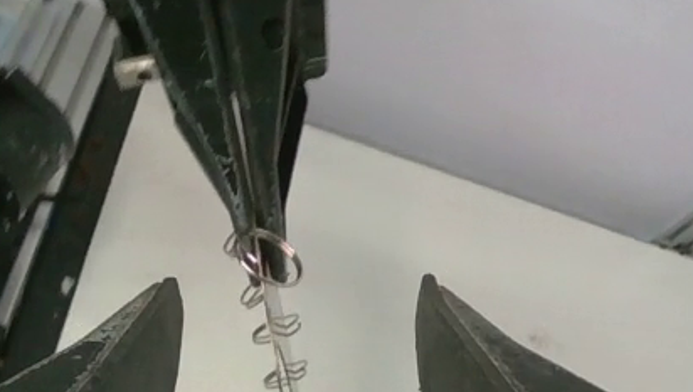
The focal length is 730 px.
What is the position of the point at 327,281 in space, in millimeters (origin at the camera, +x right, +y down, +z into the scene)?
(-18, 75, 634)

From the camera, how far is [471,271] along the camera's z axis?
71.9 centimetres

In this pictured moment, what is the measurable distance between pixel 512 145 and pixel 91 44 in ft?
1.550

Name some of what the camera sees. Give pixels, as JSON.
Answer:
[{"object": "keyring", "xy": [273, 258]}]

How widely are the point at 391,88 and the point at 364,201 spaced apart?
0.478ft

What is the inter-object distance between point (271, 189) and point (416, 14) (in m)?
0.535

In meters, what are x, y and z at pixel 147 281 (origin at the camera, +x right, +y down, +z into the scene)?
(-0.156, 0.067, 0.556)

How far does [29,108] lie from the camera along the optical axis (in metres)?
0.431

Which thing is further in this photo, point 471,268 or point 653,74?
point 653,74

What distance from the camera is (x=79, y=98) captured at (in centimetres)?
64.1

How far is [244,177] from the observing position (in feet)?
0.738

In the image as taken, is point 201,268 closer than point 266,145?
No

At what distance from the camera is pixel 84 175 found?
59.5 centimetres

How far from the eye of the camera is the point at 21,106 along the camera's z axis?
427 mm

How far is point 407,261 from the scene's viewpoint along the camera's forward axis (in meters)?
0.691

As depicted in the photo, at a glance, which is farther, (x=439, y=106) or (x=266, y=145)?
(x=439, y=106)

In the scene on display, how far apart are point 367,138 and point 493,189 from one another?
0.175m

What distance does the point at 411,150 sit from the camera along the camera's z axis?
0.858 m
